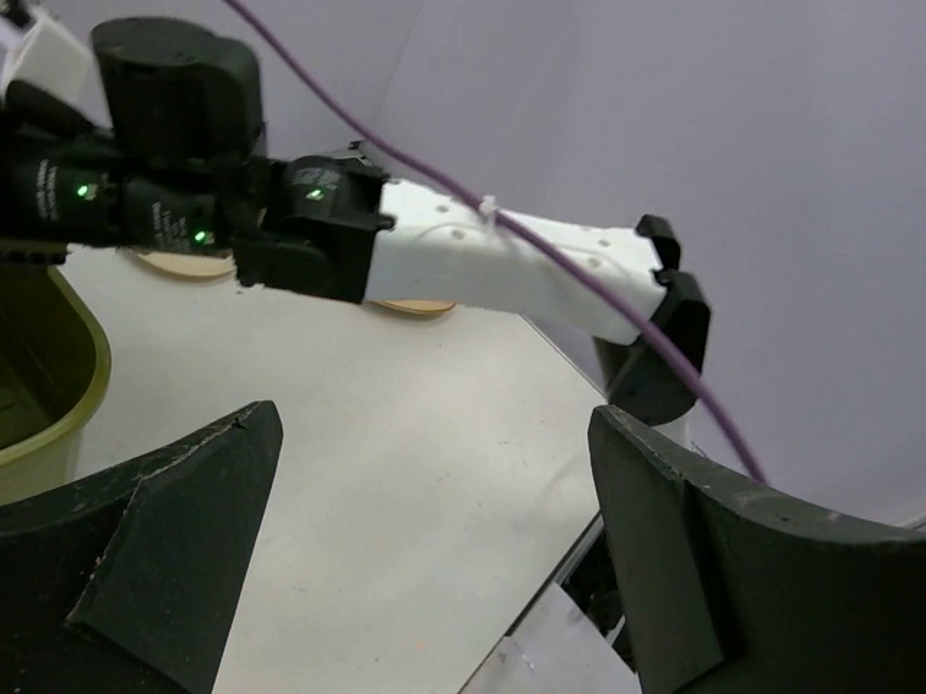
(1) Tool tip moves 44 cm along its heading. Still short of the plastic bin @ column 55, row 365 afterwards?
Solution: No.
(2) What lateral offset separates the plastic bin from the gripper's fingertips?
Solution: The side-to-side move that centers the gripper on the plastic bin is 30 cm to the left.
